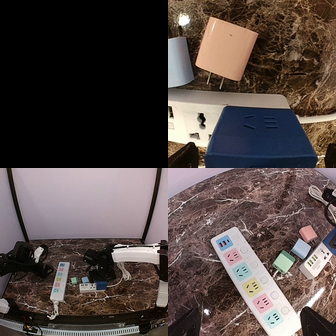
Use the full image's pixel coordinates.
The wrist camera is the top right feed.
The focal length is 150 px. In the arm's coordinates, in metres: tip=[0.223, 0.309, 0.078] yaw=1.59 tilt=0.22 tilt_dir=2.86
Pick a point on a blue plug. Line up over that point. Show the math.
Blue plug: pixel (259, 143)
Spot straight below the gripper: (258, 111)
Offset right in the picture: about -0.003 m
Offset up in the picture: about 0.019 m, after correcting for the viewing angle (in raw pixels, the point is below the landing spot)
Picture right, in the arm's axes = (cos(yaw), sin(yaw)) = (cos(1.59), sin(1.59)) = (-0.019, 1.000)
Picture up, in the arm's axes = (-sin(yaw), cos(yaw)) = (-1.000, -0.019)
Move = offset right * picture right + offset up * picture up = -0.003 * (-0.019, 1.000) + 0.019 * (-1.000, -0.019) = (-0.019, -0.003) m
Goal = tip + move = (0.223, 0.309) + (-0.019, -0.003) = (0.204, 0.306) m
Length of the move = sqrt((-0.019)^2 + (-0.003)^2) = 0.019 m
Lined up already (within 0.02 m)? 0.019 < 0.02, so yes
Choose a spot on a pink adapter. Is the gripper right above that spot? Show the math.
Pink adapter: pixel (226, 48)
Spot straight below the gripper: (258, 111)
Offset right in the picture: about -0.025 m
Offset up in the picture: about 0.066 m
Picture right, in the arm's axes = (cos(yaw), sin(yaw)) = (cos(1.59), sin(1.59)) = (-0.019, 1.000)
Picture up, in the arm's axes = (-sin(yaw), cos(yaw)) = (-1.000, -0.019)
Move = offset right * picture right + offset up * picture up = -0.025 * (-0.019, 1.000) + 0.066 * (-1.000, -0.019) = (-0.066, -0.026) m
Goal = tip + move = (0.223, 0.309) + (-0.066, -0.026) = (0.157, 0.283) m
Length of the move = sqrt((-0.066)^2 + (-0.026)^2) = 0.071 m
Lined up (within 0.02 m)? 0.071 >= 0.02, so no
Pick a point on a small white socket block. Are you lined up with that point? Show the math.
Small white socket block: pixel (173, 105)
Spot straight below the gripper: (258, 111)
Offset right in the picture: about -0.078 m
Offset up in the picture: about 0.019 m
Picture right, in the arm's axes = (cos(yaw), sin(yaw)) = (cos(1.59), sin(1.59)) = (-0.019, 1.000)
Picture up, in the arm's axes = (-sin(yaw), cos(yaw)) = (-1.000, -0.019)
Move = offset right * picture right + offset up * picture up = -0.078 * (-0.019, 1.000) + 0.019 * (-1.000, -0.019) = (-0.018, -0.078) m
Goal = tip + move = (0.223, 0.309) + (-0.018, -0.078) = (0.205, 0.231) m
Length of the move = sqrt((-0.018)^2 + (-0.078)^2) = 0.080 m
Lined up (within 0.02 m)? 0.080 >= 0.02, so no
